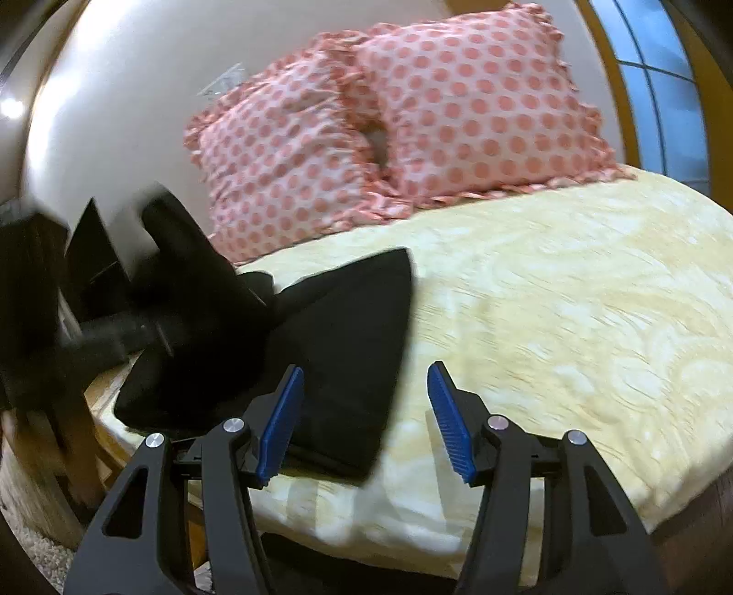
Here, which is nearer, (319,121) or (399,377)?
(399,377)

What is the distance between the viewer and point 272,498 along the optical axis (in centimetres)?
12.4

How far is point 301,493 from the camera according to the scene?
0.402ft

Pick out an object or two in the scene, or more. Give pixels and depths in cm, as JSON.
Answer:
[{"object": "pillows", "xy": [412, 119], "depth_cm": 40.8}]

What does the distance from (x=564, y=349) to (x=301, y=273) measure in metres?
0.347

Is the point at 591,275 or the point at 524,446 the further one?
the point at 591,275

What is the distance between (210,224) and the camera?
74.5 centimetres

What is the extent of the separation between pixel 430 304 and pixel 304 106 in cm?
49.4

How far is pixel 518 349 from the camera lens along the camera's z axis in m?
0.151

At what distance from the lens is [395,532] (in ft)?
0.304

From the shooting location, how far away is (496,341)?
16.4cm

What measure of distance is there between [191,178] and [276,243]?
0.418 m

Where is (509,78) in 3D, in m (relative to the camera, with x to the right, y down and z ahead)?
(0.237, -0.361, 0.303)

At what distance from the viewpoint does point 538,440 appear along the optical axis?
0.067 meters

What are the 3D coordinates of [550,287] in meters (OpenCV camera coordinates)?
(0.138, -0.011, 0.176)

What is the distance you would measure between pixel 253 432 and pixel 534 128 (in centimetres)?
50.6

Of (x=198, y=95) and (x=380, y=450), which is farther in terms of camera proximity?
(x=198, y=95)

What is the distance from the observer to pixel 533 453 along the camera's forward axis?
6.2cm
